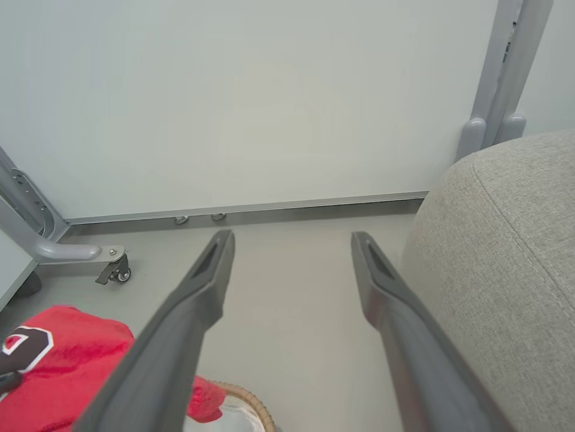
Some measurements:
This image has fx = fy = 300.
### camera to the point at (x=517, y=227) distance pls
Relative to the camera, the point at (x=517, y=227) sits at a depth of 216 millimetres.

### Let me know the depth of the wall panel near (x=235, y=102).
The wall panel near (x=235, y=102) sits 519 millimetres from the camera.

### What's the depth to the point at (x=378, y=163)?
Looking through the camera, the point at (x=378, y=163) is about 589 millimetres away.

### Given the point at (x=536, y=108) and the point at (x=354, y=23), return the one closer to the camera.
Measured from the camera, the closer of the point at (x=536, y=108) and the point at (x=354, y=23) is the point at (x=354, y=23).

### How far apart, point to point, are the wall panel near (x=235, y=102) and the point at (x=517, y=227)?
In the real scene, the wall panel near (x=235, y=102) and the point at (x=517, y=227) are separated by 452 millimetres, point to point.

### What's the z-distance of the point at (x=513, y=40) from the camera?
Relative to the camera, the point at (x=513, y=40) sits at a depth of 437 millimetres.

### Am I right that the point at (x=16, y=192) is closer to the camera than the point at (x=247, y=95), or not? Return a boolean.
False

